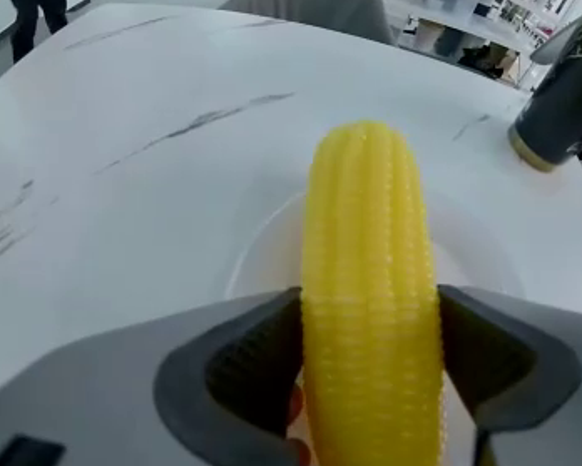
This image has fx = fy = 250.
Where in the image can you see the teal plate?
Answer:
teal plate not visible
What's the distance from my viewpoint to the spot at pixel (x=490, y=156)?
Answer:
approx. 16.1 centimetres
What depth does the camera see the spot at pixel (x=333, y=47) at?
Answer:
approx. 21.7 centimetres
